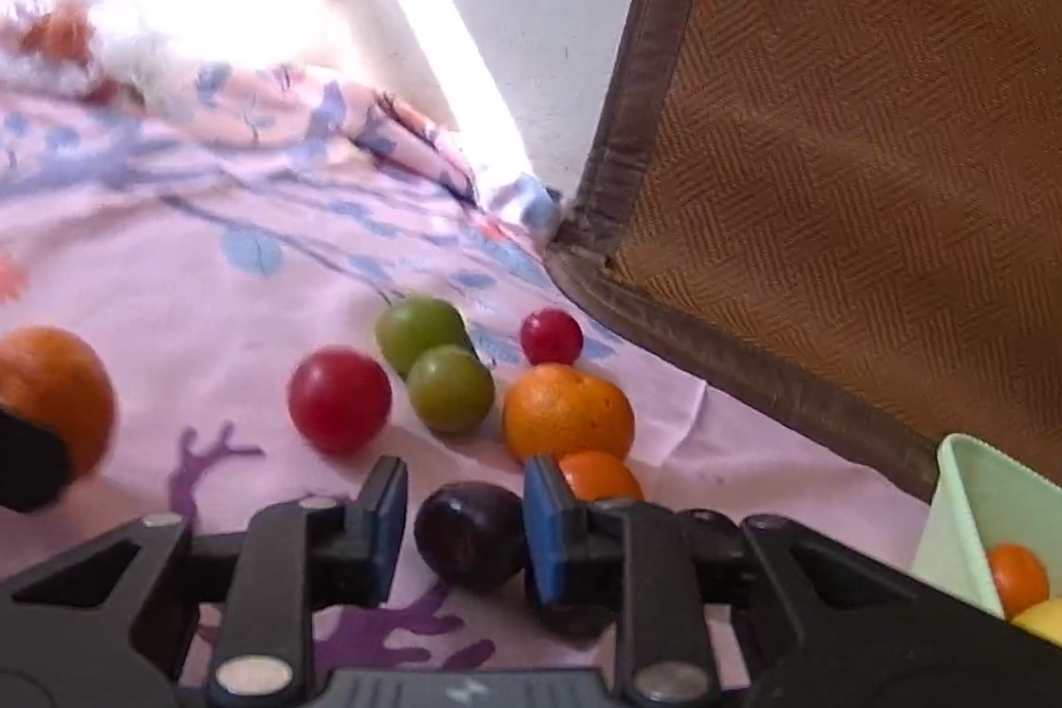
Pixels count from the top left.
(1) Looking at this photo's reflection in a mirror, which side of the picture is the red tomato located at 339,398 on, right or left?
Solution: Right.
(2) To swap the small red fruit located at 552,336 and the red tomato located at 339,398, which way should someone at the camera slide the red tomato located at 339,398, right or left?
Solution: Right.
